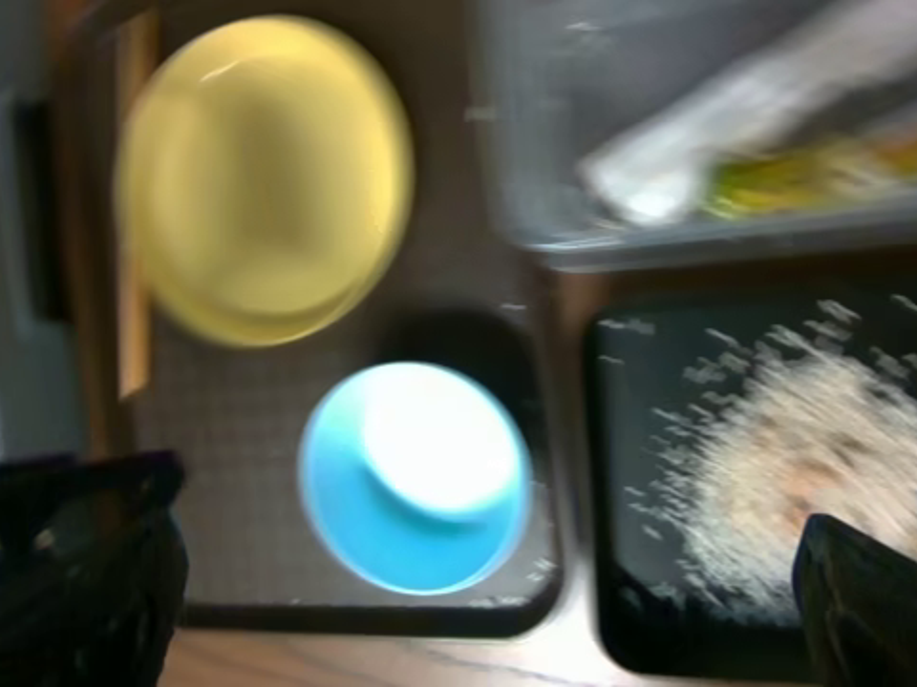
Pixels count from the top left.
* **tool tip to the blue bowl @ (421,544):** 27 cm.
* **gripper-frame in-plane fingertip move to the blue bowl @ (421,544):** Left: 4 cm, then down: 18 cm.
